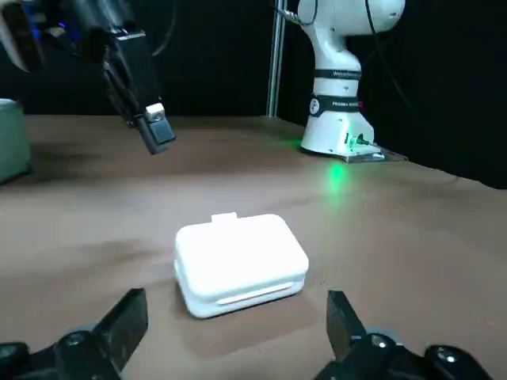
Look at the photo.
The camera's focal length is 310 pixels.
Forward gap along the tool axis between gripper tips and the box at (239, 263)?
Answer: about 9.3 centimetres
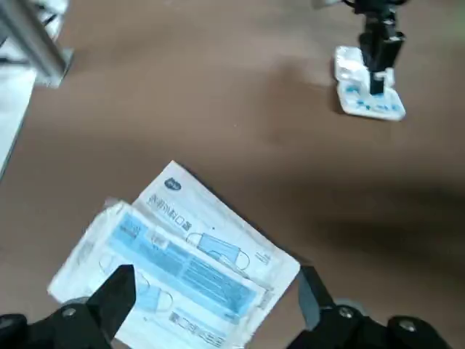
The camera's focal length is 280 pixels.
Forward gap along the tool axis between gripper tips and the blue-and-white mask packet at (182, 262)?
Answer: about 20.3 centimetres
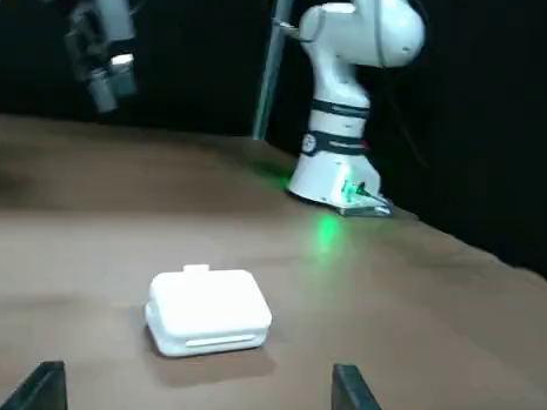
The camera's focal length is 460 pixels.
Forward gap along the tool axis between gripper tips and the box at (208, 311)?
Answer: about 25.2 centimetres
